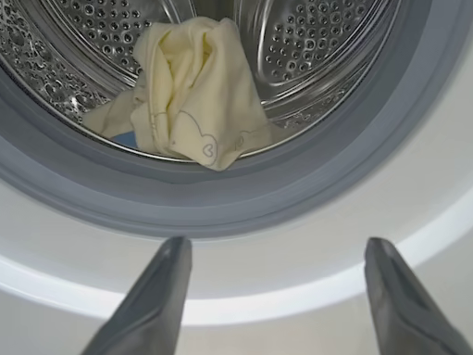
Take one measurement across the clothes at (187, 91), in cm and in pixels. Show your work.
Real span ≈ 12.1 cm
Endpoints: (171, 156), (207, 18)
Span in pixels = sqrt((207 - 171)^2 + (156 - 18)^2) = 143 px
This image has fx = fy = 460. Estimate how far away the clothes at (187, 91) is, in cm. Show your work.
Depth = focal length * real span / span in pixels = 460 * 12.1 / 143 = 38.9 cm
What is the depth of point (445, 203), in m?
0.319
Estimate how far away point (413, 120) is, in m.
0.283
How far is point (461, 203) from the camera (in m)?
0.316
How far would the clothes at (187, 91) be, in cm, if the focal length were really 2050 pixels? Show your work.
Depth = focal length * real span / span in pixels = 2050 * 12.1 / 143 = 173.5 cm
